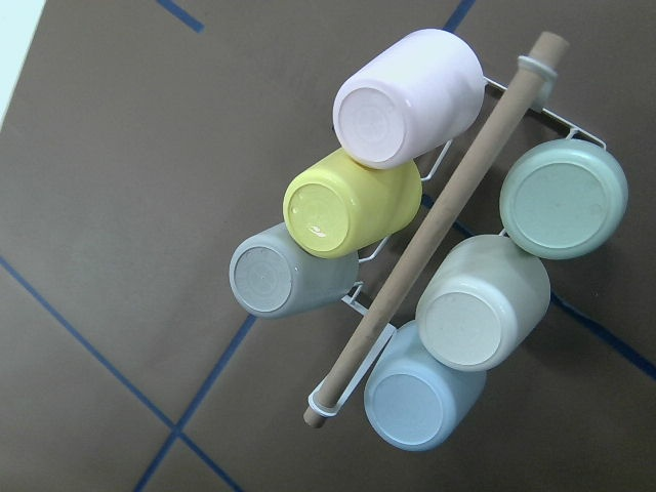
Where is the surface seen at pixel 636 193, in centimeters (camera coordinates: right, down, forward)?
(23.7, -4.3, 36.7)

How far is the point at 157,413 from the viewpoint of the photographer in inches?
23.13

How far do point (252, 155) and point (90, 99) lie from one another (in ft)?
0.708

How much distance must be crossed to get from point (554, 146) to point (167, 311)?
44.7 centimetres

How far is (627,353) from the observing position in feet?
1.271

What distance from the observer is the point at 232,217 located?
1.636 ft

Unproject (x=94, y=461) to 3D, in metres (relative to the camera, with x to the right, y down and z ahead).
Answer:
(-0.318, 0.290, 0.646)

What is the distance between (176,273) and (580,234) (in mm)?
423

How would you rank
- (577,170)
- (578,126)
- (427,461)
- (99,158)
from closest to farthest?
(577,170) → (578,126) → (427,461) → (99,158)

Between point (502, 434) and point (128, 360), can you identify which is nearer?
point (502, 434)

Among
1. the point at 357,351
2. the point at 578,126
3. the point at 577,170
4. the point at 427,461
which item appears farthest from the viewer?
the point at 427,461

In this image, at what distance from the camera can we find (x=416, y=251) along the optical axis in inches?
10.07

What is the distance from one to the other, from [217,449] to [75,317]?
249mm

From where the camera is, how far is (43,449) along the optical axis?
26.85 inches

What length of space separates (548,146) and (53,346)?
64.3 centimetres

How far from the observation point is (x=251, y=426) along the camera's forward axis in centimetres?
53.9

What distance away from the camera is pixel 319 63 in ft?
1.435

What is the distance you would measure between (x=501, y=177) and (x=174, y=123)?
0.333 meters

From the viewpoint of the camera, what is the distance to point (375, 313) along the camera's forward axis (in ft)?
0.883

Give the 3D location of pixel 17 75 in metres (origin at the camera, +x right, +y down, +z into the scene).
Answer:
(-0.374, -0.209, 0.571)

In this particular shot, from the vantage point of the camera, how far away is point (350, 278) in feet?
1.203

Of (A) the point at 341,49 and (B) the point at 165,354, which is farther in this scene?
(B) the point at 165,354
